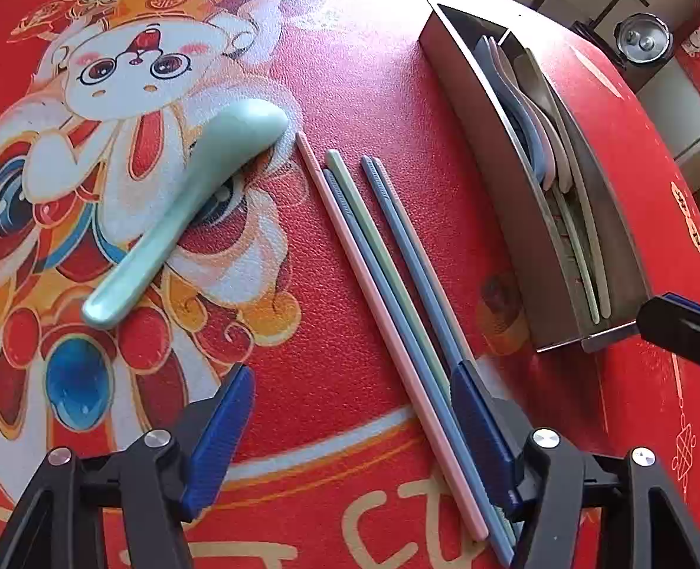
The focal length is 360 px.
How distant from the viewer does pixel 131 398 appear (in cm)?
12.1

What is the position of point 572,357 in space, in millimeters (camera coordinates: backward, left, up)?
(-187, -135, -45)

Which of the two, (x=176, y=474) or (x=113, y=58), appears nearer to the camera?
(x=176, y=474)

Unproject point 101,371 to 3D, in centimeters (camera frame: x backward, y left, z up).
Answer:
(-12.0, 10.1, -3.6)

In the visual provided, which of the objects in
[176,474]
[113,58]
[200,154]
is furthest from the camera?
[113,58]

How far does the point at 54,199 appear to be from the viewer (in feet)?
0.44

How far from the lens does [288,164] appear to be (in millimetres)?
177

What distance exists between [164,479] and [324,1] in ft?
1.14

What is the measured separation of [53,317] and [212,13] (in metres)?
0.24

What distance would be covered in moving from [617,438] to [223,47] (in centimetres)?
37.4

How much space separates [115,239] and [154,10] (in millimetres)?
212

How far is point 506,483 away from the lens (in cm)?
6.6

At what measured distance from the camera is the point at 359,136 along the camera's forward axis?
0.648 feet

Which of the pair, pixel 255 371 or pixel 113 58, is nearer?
pixel 255 371

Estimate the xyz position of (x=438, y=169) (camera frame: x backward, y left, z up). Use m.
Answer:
(-0.205, -0.053, 0.068)

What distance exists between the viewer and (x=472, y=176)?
0.21 meters

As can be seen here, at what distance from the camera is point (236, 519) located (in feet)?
0.38

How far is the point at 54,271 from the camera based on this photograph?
125 mm

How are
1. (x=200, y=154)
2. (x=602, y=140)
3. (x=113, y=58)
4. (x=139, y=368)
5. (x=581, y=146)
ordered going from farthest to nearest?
(x=602, y=140), (x=581, y=146), (x=113, y=58), (x=200, y=154), (x=139, y=368)

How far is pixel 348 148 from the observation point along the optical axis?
0.630ft

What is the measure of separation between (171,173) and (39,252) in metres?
0.08

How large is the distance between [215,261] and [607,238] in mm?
241

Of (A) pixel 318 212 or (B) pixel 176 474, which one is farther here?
(A) pixel 318 212
